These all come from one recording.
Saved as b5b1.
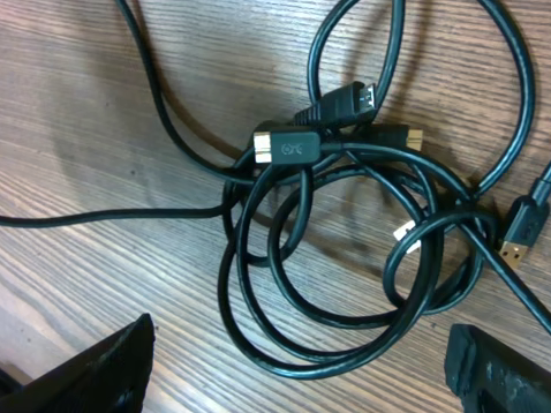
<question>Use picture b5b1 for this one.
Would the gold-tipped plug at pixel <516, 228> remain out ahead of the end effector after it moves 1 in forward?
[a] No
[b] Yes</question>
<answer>[b] Yes</answer>
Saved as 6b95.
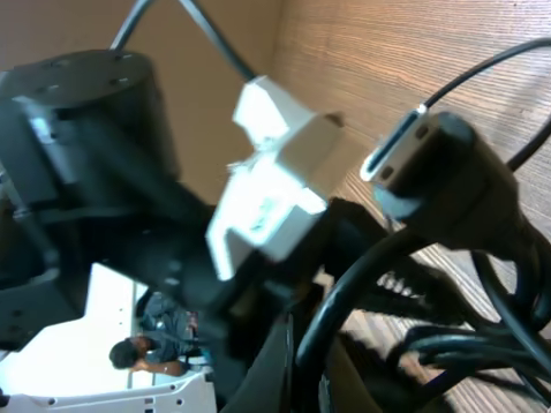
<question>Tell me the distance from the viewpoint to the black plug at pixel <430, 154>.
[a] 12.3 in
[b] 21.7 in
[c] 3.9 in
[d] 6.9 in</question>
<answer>[c] 3.9 in</answer>
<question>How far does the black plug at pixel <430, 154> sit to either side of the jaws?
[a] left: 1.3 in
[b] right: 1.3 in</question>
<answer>[b] right: 1.3 in</answer>
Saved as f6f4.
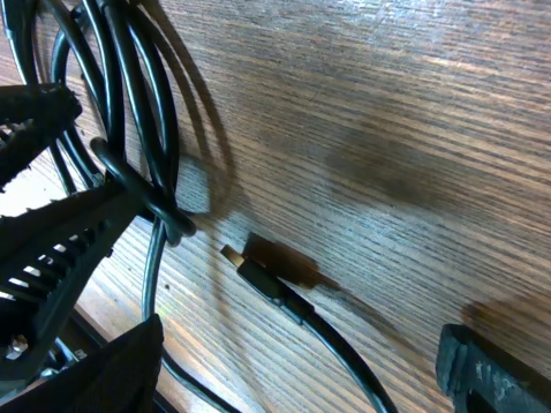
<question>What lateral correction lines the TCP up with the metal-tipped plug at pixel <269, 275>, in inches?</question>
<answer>left: 0.5 in</answer>
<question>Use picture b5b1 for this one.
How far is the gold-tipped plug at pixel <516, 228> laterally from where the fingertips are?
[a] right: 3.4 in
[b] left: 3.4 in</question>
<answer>[a] right: 3.4 in</answer>
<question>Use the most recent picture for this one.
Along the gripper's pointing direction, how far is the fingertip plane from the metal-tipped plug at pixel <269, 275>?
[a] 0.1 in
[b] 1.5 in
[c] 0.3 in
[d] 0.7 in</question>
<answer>[b] 1.5 in</answer>
